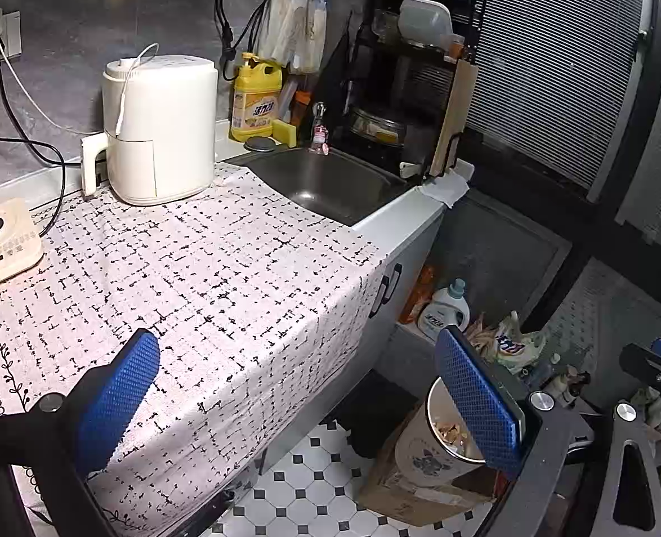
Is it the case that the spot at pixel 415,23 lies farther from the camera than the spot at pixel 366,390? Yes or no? No.
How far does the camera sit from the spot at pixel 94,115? The spot at pixel 94,115 sits about 21.8 inches away.
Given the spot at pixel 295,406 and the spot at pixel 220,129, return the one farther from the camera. Probably the spot at pixel 220,129.
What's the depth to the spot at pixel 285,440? Estimated at 35.9 inches.
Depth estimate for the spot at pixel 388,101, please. 41.3 inches.
